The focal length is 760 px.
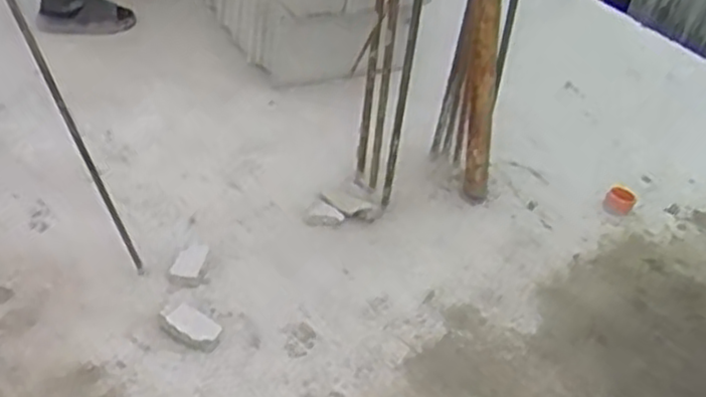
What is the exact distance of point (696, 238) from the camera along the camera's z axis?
1628 mm

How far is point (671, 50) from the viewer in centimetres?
221.1

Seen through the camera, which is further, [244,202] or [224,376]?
[244,202]

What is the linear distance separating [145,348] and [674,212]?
3.859 feet

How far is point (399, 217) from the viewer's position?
1574 mm

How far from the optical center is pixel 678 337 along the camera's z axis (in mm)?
1359

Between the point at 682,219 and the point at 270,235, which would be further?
the point at 682,219

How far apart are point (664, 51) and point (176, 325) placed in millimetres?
1677

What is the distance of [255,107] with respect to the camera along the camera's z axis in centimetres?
178.6

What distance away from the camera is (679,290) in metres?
1.47

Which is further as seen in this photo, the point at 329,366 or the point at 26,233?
the point at 26,233

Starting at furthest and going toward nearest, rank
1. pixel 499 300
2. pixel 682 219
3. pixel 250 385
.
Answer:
1. pixel 682 219
2. pixel 499 300
3. pixel 250 385

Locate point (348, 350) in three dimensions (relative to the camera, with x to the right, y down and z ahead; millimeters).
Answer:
(-8, 250, 1264)

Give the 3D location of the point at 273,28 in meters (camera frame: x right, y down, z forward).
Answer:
(-0.196, -0.416, 1.858)

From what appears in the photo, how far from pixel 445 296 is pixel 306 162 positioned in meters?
0.47

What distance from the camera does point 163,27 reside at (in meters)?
2.09

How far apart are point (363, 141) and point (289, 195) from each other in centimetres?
19.6

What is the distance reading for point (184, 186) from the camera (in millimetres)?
1560

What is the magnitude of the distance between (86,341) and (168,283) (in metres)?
0.17

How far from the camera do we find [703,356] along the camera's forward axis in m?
1.32

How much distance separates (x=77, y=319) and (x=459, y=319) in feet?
2.11

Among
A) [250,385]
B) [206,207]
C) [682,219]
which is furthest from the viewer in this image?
[682,219]

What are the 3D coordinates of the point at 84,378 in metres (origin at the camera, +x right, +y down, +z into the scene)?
(-0.410, 0.276, 1.163)
